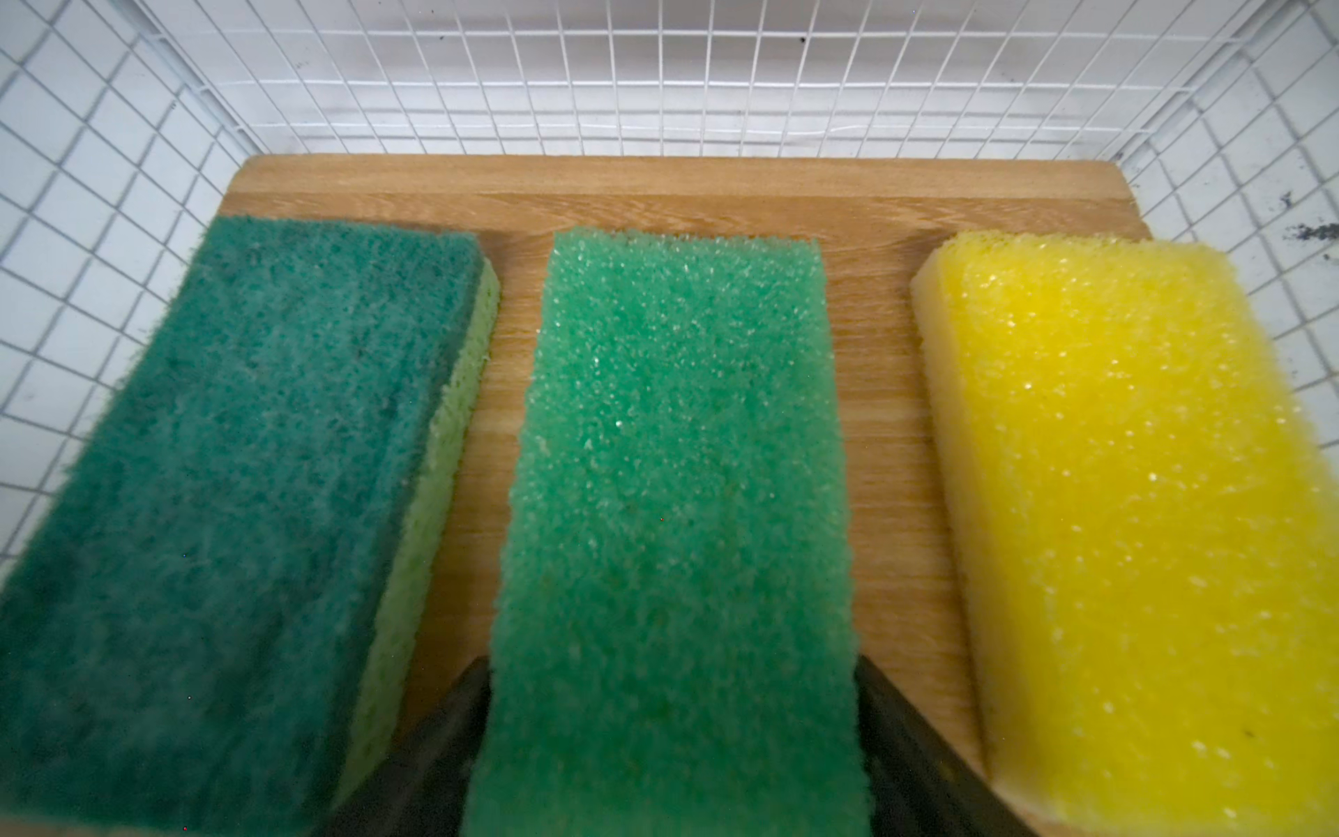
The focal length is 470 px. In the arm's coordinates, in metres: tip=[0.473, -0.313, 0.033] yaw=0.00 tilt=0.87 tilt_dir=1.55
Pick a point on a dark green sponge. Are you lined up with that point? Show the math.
Dark green sponge: at (671, 716)
Going straight down, the gripper lands at: (662, 680)
Error right in the picture ≈ 0.001 m
Error up in the picture ≈ -0.004 m
Picture right, in the arm's axes = (cos(yaw), sin(yaw)) = (cos(0.00), sin(0.00)) = (1.000, 0.000)
Picture up, in the arm's axes = (-sin(yaw), cos(yaw)) = (0.000, 1.000)
Move = error right * picture right + error up * picture up = 0.001 * (1.000, 0.000) + (-0.004) * (0.000, 1.000) = (0.001, -0.004) m
Target = tip + move = (0.473, -0.313) + (0.001, -0.004) = (0.474, -0.317) m
Distance to move = sqrt(0.001^2 + (-0.004)^2) = 0.004 m
Lined up (within 0.02 m)? 0.004 < 0.02, so yes
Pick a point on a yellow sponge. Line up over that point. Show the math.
Yellow sponge: at (1141, 489)
Going straight down, the gripper lands at: (662, 680)
Error right in the picture ≈ 0.095 m
Error up in the picture ≈ 0.032 m
Picture right, in the arm's axes = (cos(yaw), sin(yaw)) = (cos(0.00), sin(0.00)) = (1.000, 0.000)
Picture up, in the arm's axes = (-sin(yaw), cos(yaw)) = (0.000, 1.000)
Move = error right * picture right + error up * picture up = 0.095 * (1.000, 0.000) + 0.032 * (0.000, 1.000) = (0.095, 0.032) m
Target = tip + move = (0.473, -0.313) + (0.095, 0.032) = (0.568, -0.281) m
Distance to move = sqrt(0.095^2 + 0.032^2) = 0.100 m
Already lined up (within 0.02 m)? 0.100 >= 0.02, so no
